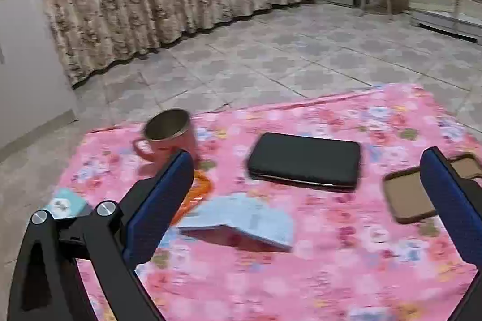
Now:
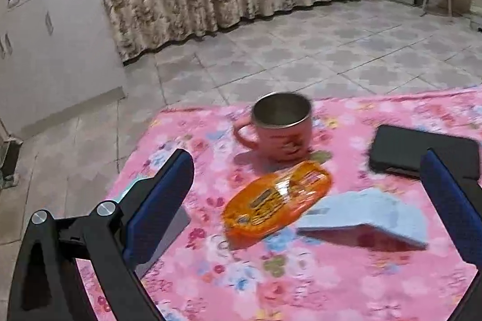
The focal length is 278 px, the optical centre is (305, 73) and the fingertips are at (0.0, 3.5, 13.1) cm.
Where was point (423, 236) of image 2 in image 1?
[287, 239]
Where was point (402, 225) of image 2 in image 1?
[263, 228]
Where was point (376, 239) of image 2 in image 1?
[242, 239]
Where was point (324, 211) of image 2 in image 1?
[198, 214]
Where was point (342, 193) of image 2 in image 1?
[217, 198]
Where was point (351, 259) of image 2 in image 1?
[221, 256]
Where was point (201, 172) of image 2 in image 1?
[114, 183]
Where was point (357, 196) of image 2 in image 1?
[226, 200]
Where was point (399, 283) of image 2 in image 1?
[262, 281]
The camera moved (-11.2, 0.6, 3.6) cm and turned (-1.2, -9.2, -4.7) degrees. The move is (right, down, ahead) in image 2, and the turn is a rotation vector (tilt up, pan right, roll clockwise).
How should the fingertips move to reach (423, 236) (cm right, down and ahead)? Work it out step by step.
In image 1: (287, 239)
Lens distortion: too large to triangulate
Depth by eye ≈ 22.6 cm
Right of the camera ≈ 12.0 cm
Down from the camera ≈ 16.4 cm
From the fingertips = (right, down, depth) - fingertips = (12.0, 16.4, 22.6) - (0.0, 3.5, 13.1) = (12.0, 12.9, 9.5) cm
Between the fingers? no
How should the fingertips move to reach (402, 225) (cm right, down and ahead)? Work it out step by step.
In image 1: (263, 228)
Lens distortion: too large to triangulate
Depth by eye ≈ 23.2 cm
Right of the camera ≈ 9.6 cm
Down from the camera ≈ 15.0 cm
From the fingertips = (right, down, depth) - fingertips = (9.6, 15.0, 23.2) - (0.0, 3.5, 13.1) = (9.6, 11.5, 10.1) cm
Between the fingers? no
